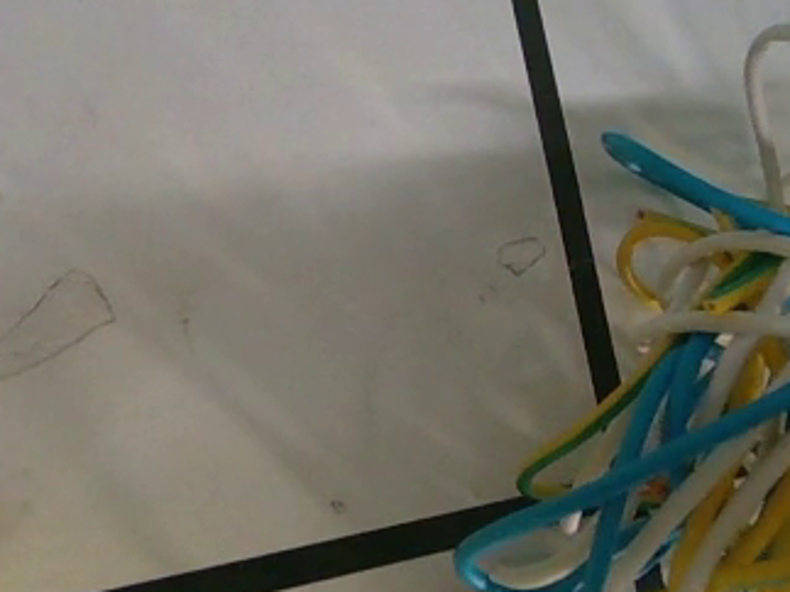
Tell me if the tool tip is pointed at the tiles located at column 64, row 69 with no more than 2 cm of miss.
Nope
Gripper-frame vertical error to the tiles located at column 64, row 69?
3.4 cm up
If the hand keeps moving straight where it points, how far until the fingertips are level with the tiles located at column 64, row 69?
3.5 cm
